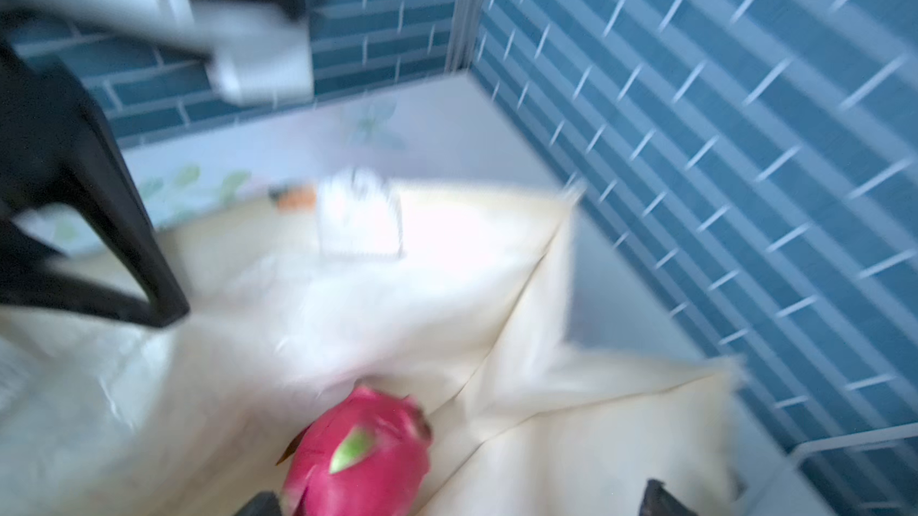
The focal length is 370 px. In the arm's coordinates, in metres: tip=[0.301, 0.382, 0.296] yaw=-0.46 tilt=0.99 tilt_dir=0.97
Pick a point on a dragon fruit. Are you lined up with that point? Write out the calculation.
Dragon fruit: pixel (358, 476)
Going straight down, the gripper lands at: (400, 511)
Gap right in the picture ≈ -0.027 m
Gap up in the picture ≈ 0.017 m
Picture right, in the arm's axes = (cos(yaw), sin(yaw)) = (cos(-0.46), sin(-0.46)) = (0.896, -0.444)
Picture up, in the arm's axes = (-sin(yaw), cos(yaw)) = (0.444, 0.896)
Move = gap right × picture right + gap up × picture up = -0.027 × (0.896, -0.444) + 0.017 × (0.444, 0.896) = (-0.017, 0.027) m
Goal = tip + move = (0.301, 0.382) + (-0.017, 0.027) = (0.284, 0.409) m
Length of the move = √((-0.017)² + 0.027²) = 0.032 m
Lined up (within 0.02 m)? 0.032 ≥ 0.02, so no
